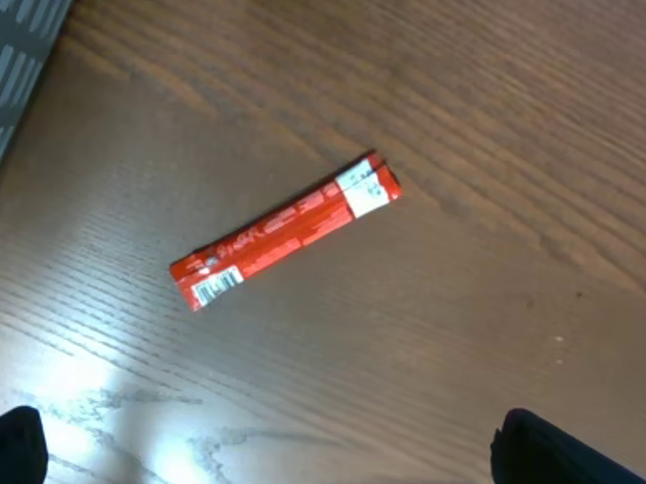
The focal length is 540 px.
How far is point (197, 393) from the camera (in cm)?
37.5
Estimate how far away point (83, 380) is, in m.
0.364
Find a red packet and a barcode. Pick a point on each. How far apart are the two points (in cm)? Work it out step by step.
Red packet: at (358, 189), depth ≈ 35.3 cm
Barcode: at (226, 279), depth ≈ 35.6 cm
Gap across the image ≈ 10.5 cm
Depth gap = 35.6 − 35.3 = 0.3 cm
Distance = √(gap across the image² + depth gap²) = √(10.5² + 0.3²) = 10.5 cm
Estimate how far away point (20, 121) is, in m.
0.330
